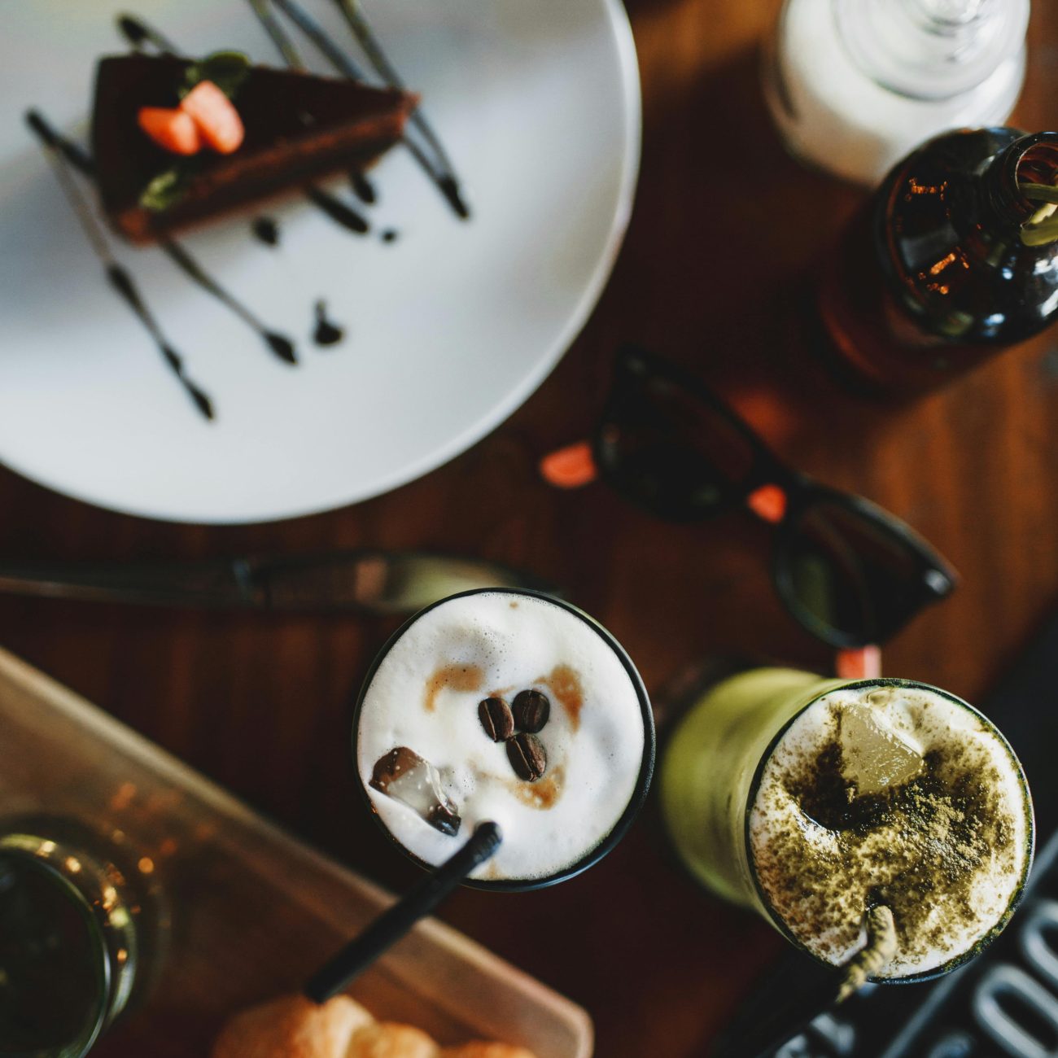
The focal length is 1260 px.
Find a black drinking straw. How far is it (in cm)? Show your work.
Position in the image: (402, 914)
Edge pixels: (309, 997), (497, 829)
Size in the image = √((497 - 309)² + (997 - 829)²) = 252 px
Physical size ≈ 6.5 cm
Depth = focal length · physical size / size in the image = 1260 · 6.5 / 252 = 32.5 cm
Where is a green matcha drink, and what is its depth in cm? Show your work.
Position in the image: (852, 811)
Edge pixels: (671, 748), (1026, 875)
Size in the image = √((1026 - 671)² + (875 - 748)²) = 377 px
Physical size ≈ 10.3 cm
Depth = focal length · physical size / size in the image = 1260 · 10.3 / 377 = 34.4 cm
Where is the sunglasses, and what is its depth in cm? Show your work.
Position in the image: (737, 468)
Edge pixels: (604, 408), (921, 607)
Size in the image = √((921 - 604)² + (607 - 408)²) = 374 px
Physical size ≈ 12.9 cm
Depth = focal length · physical size / size in the image = 1260 · 12.9 / 374 = 43.5 cm
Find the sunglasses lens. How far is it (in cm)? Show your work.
Position in the image: (672, 448)
Edge pixels: (609, 405), (736, 494)
Size in the image = √((736 - 609)² + (494 - 405)²) = 155 px
Physical size ≈ 5.4 cm
Depth = focal length · physical size / size in the image = 1260 · 5.4 / 155 = 43.9 cm
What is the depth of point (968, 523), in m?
0.435
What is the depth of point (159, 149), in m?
0.434
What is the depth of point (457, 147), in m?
0.429
